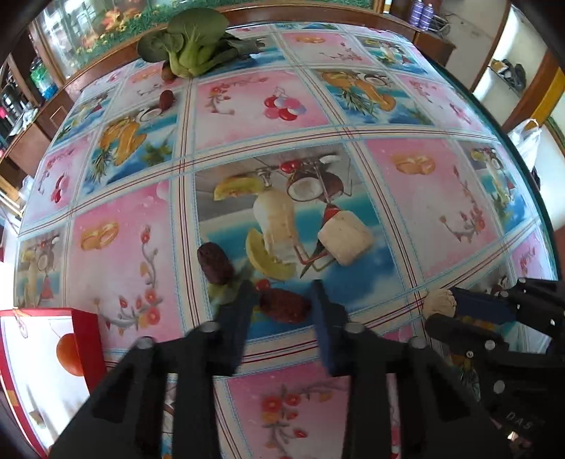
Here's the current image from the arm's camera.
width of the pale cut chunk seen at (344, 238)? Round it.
3 centimeters, roughly.
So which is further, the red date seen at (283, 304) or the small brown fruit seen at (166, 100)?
The small brown fruit is more distant.
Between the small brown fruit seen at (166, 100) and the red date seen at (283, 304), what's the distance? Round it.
25 centimeters or so.
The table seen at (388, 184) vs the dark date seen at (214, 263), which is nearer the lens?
The nearer one is the dark date.
